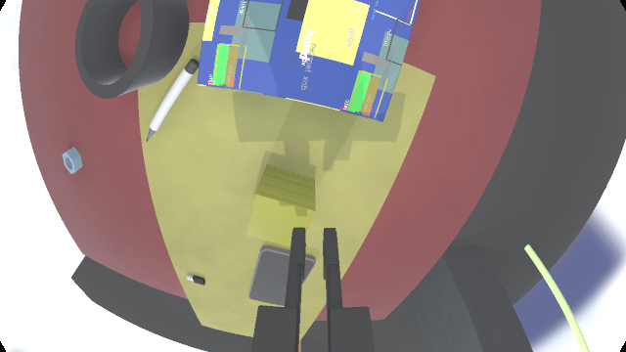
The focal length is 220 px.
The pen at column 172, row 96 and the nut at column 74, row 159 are 8 inches apart.
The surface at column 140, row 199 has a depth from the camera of 9 inches.
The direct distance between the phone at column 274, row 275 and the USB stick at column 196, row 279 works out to 5 inches.
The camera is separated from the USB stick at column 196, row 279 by 11 inches.
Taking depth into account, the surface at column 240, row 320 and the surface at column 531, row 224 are 87 inches apart.
